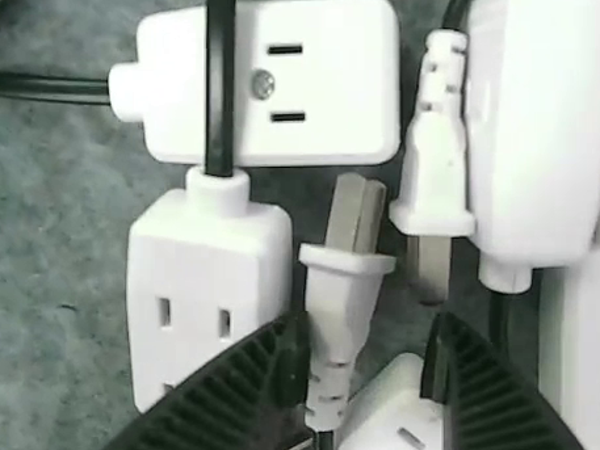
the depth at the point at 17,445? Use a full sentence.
The point at 17,445 has a depth from the camera of 0.156 meters.

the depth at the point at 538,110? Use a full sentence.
The point at 538,110 has a depth from the camera of 0.101 meters.

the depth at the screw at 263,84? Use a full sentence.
The screw at 263,84 has a depth from the camera of 0.117 meters.

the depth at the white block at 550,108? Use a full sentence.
The white block at 550,108 has a depth from the camera of 0.100 meters.

